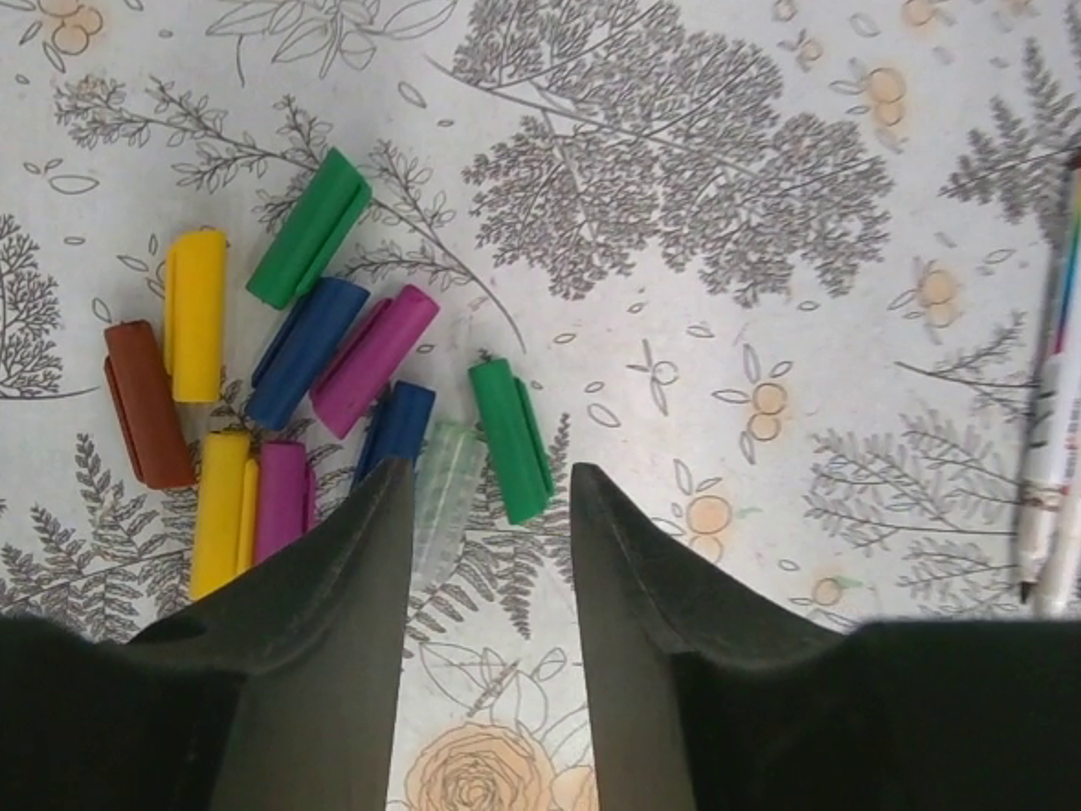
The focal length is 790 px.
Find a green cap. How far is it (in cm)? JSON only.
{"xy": [334, 200], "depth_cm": 19.3}
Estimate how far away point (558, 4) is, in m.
0.210
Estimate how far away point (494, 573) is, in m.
0.211
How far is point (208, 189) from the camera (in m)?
0.198
